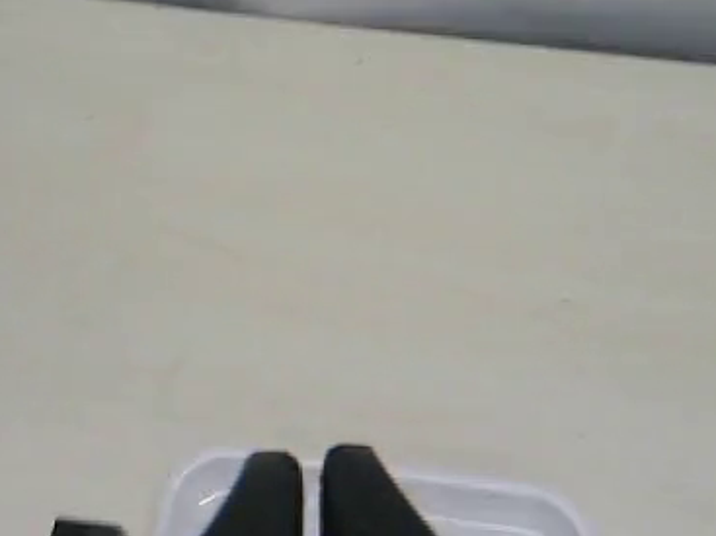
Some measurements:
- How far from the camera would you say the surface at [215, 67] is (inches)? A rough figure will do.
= 23
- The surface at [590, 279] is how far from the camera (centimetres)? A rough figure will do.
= 50
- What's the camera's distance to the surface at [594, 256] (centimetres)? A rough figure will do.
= 51
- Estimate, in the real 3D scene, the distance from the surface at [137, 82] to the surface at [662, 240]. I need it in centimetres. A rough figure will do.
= 31
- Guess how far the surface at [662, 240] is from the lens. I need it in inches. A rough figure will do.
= 20
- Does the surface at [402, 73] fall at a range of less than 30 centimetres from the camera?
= no
